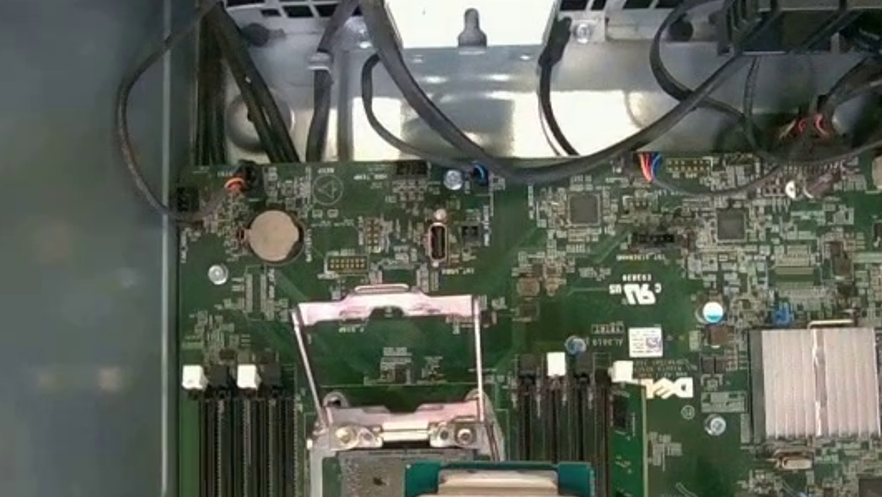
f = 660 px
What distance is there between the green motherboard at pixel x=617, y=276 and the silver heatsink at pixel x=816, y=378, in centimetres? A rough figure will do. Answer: 8
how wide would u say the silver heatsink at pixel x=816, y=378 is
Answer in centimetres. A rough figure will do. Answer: 5
